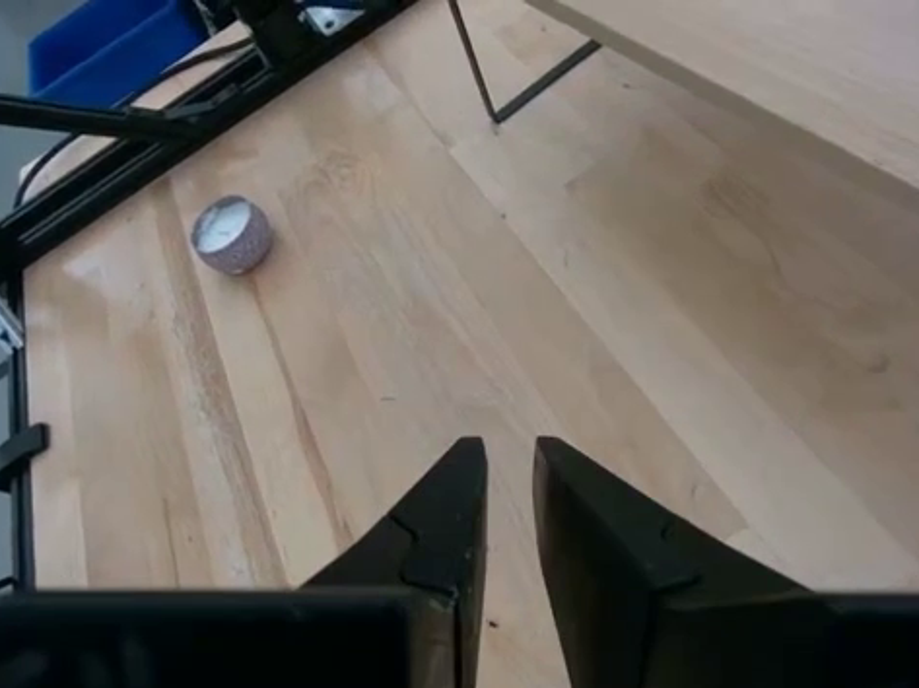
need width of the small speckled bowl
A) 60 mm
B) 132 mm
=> A
